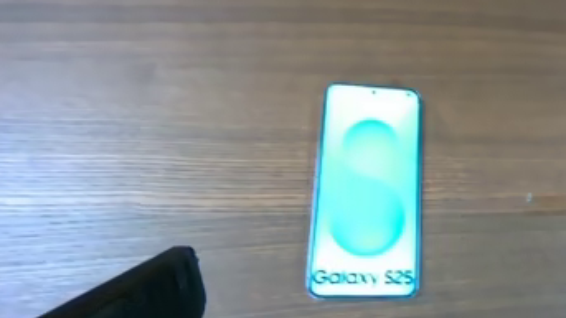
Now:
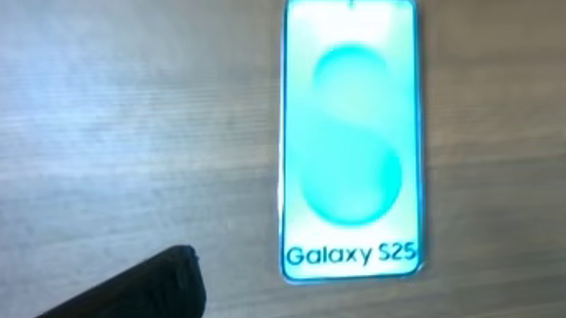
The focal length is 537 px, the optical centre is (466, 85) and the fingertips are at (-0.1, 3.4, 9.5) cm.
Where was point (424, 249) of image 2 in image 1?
[419, 278]
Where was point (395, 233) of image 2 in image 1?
[398, 263]
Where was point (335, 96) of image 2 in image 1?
[359, 157]
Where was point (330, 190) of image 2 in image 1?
[351, 227]
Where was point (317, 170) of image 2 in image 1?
[342, 211]
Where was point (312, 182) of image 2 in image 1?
[337, 219]
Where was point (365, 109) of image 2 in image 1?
[380, 168]
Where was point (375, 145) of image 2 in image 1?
[386, 195]
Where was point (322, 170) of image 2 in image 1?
[346, 211]
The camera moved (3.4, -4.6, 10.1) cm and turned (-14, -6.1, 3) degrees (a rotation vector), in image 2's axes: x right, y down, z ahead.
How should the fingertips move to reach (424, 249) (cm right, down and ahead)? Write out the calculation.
Match in image 1: (419, 278)
Lens distortion: small
Corrected for the turn = (419, 278) rotated by (14, 6.1, -3) degrees = (484, 139)
Disparity in y = 139 - 249 = -110 px
Pixels from centre = 139 - 85 = 54 px
Depth = (focal length · move down - pixels from centre · move ahead) / disparity = (537 · (-4.6) - 54 · 10.1) / (-110) = (-2470.2 - 545.4) / (-110) = -3015.6 / (-110) = 27.4 cm
Right of the camera = (x - centre x) · depth / focal length = (424 - 466) · 27.4 / 537 = -2.1 cm
Down from the camera = (y - centre y) · depth / focal length = (249 - 85) · 27.4 / 537 = 8.4 cm
From the fingertips = (right, down, depth) - fingertips = (-2.1, 8.4, 27.4) - (-0.1, 3.4, 9.5) = (-2.0, 5.0, 17.9) cm
Would the fingertips close on that exact spot? no
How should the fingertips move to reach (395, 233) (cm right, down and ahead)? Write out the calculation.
Match in image 1: (398, 263)
Lens distortion: small
Corrected for the turn = (398, 263) rotated by (14, 6.1, -3) degrees = (463, 127)
Disparity in y = 127 - 233 = -106 px
Pixels from centre = 127 - 85 = 42 px
Depth = (focal length · move down - pixels from centre · move ahead) / disparity = (537 · (-4.6) - 42 · 10.1) / (-106) = (-2470.2 - 424.2) / (-106) = -2894.4 / (-106) = 27.3 cm
Right of the camera = (x - centre x) · depth / focal length = (395 - 466) · 27.3 / 537 = -3.6 cm
Down from the camera = (y - centre y) · depth / focal length = (233 - 85) · 27.3 / 537 = 7.5 cm
From the fingertips = (right, down, depth) - fingertips = (-3.6, 7.5, 27.3) - (-0.1, 3.4, 9.5) = (-3.5, 4.1, 17.8) cm
Would the fingertips close on that exact spot? no
